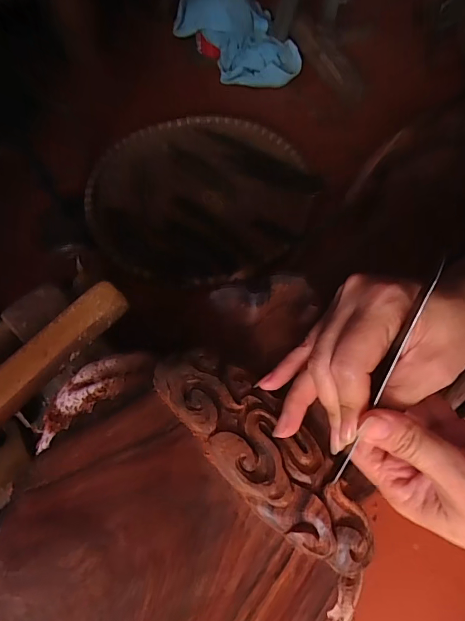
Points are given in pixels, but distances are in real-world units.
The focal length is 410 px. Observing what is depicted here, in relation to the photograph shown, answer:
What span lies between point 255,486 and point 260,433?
1.10 inches

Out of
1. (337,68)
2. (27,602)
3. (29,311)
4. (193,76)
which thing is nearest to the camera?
(27,602)

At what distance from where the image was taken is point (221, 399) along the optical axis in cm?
24.5

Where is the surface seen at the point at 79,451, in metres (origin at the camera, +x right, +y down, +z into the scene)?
(-0.083, 0.077, 0.225)

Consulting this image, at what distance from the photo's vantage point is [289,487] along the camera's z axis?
0.225 metres

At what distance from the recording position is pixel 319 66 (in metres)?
0.775

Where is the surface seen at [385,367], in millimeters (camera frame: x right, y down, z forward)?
(76, 29, 206)

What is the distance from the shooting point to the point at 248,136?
2.329ft

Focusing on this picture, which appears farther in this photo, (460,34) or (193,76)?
(193,76)

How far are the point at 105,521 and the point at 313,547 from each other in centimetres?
11.0

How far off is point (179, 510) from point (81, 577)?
0.177 feet

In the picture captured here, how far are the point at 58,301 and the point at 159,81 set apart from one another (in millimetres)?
807

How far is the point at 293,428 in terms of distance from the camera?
0.751ft

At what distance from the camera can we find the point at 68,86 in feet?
3.623

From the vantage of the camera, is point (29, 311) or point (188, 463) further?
point (29, 311)

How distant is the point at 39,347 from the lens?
368 millimetres

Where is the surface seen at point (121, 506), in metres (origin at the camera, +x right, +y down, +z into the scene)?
(-0.057, 0.102, 0.214)

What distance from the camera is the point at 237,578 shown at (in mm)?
214

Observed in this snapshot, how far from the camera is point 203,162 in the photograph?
689mm

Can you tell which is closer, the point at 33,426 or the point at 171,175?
the point at 33,426

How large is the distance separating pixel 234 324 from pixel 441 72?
2.499 ft

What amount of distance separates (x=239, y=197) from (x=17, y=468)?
0.465 meters

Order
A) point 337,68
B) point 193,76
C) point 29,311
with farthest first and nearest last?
point 193,76 > point 337,68 > point 29,311
